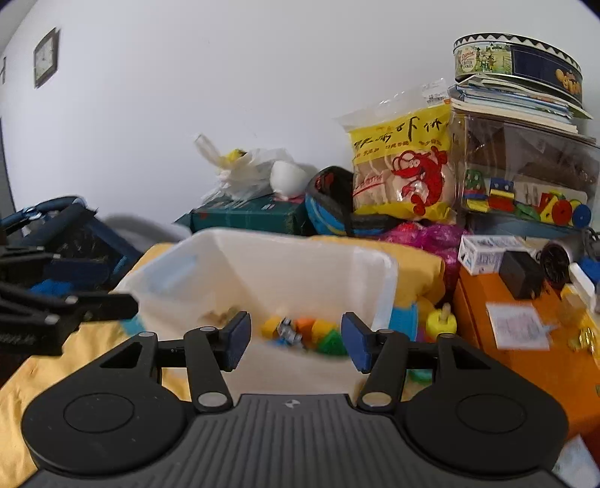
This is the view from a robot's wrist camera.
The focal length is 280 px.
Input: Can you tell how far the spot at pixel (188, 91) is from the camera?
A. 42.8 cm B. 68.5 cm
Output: B
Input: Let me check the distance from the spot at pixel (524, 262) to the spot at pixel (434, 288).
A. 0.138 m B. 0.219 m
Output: A
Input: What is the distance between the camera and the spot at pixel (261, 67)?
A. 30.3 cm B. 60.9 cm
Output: B
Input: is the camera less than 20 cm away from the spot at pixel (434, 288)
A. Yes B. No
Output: B
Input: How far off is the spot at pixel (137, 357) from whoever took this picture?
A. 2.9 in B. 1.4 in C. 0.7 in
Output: A
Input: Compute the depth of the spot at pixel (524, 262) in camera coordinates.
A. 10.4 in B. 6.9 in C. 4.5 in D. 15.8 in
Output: A
